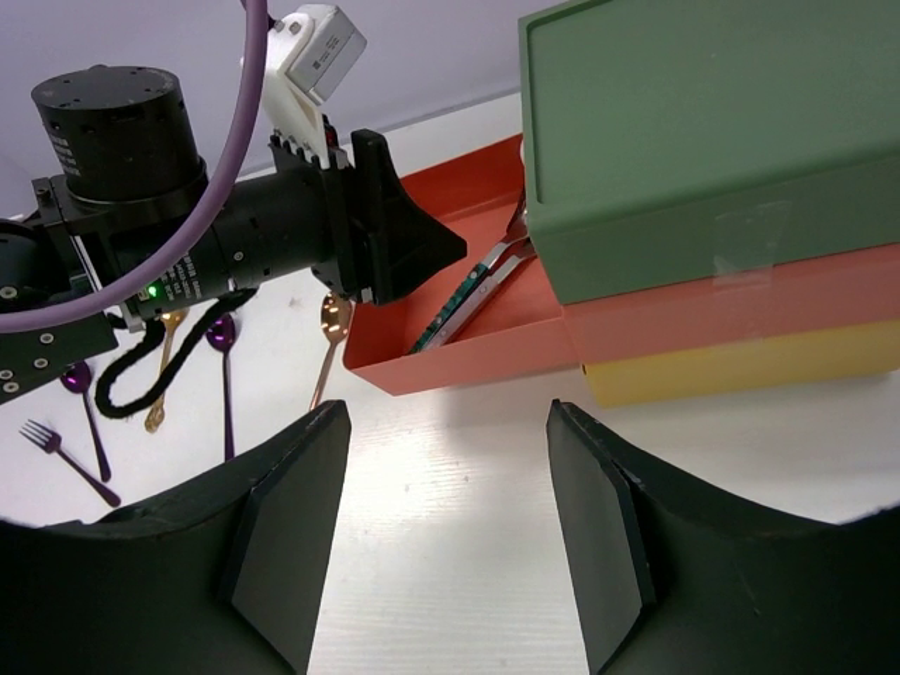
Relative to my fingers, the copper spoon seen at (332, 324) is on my left.
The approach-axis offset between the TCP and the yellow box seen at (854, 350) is 5 in.
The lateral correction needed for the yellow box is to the right.
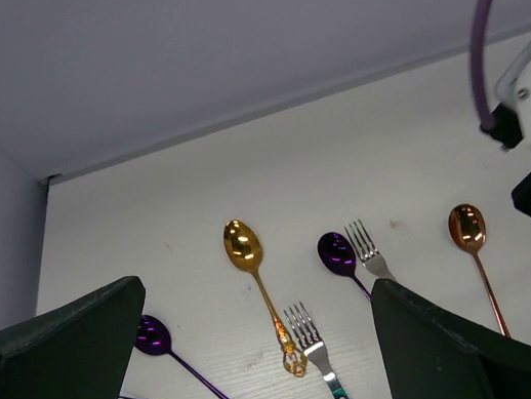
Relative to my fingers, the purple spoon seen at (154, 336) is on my left.
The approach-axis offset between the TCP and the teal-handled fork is 5 in.
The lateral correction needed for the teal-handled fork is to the right.
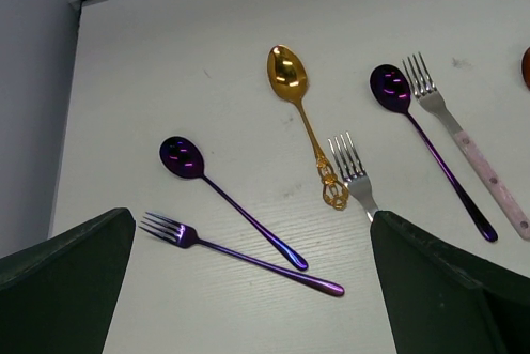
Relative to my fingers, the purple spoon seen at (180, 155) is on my left.
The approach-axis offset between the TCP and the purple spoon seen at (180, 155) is 9 in.
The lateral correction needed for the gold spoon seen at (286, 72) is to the right.
